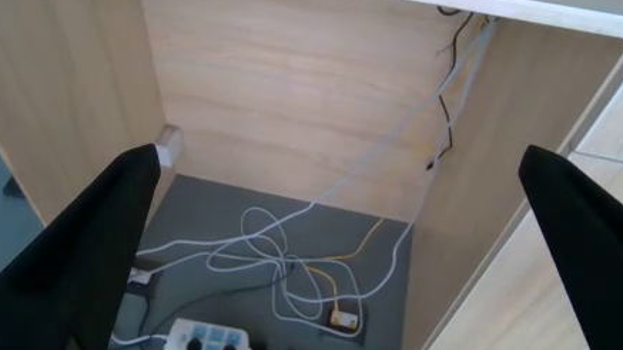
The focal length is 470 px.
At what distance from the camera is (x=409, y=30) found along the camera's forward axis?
947mm

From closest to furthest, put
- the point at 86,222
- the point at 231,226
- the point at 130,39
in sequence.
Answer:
the point at 86,222
the point at 130,39
the point at 231,226

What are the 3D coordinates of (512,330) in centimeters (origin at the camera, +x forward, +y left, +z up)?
(80.8, -34.8, -27.1)

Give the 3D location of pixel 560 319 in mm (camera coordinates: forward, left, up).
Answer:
(752, -403, -234)

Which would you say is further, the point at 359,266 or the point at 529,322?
the point at 359,266

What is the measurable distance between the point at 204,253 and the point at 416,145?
64.3 cm

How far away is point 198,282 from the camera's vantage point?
1239 mm

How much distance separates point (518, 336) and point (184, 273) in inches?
32.61

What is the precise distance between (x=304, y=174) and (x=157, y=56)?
49.7 centimetres

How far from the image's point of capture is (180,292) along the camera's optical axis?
3.998 ft

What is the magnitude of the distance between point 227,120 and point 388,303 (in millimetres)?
645

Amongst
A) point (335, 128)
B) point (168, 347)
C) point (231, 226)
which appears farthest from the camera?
point (231, 226)

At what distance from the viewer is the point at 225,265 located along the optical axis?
1271 millimetres

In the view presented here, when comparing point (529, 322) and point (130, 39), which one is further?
point (130, 39)

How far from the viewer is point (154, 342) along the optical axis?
1.125m

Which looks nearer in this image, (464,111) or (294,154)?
(464,111)

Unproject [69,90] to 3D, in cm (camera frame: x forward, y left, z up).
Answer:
(74.4, 39.1, 13.7)

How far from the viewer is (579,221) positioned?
9.8 cm

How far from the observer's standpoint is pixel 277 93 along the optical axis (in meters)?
1.133

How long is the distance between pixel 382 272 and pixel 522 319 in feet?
1.743

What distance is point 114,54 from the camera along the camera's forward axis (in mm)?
893

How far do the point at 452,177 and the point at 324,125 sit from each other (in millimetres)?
348

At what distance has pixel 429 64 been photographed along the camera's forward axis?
3.264 feet
